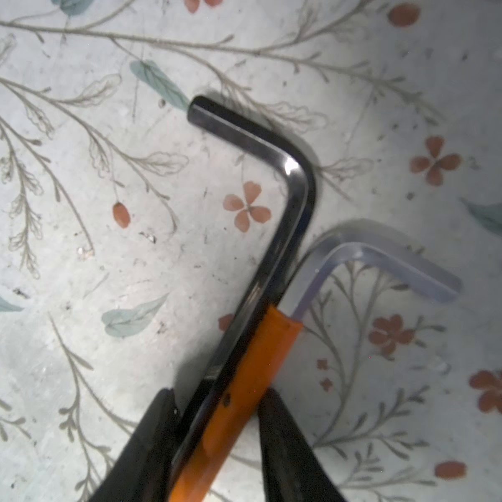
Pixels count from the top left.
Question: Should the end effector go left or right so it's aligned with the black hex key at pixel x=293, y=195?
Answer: Right.

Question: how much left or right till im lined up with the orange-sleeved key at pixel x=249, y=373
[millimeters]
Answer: Right 10 mm.

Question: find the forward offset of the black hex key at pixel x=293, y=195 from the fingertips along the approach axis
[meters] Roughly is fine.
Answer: Around 0.02 m.

